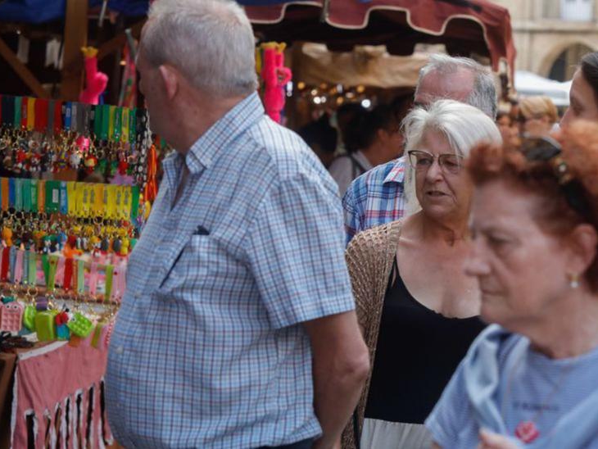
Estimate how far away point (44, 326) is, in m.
5.48
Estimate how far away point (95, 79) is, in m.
6.80
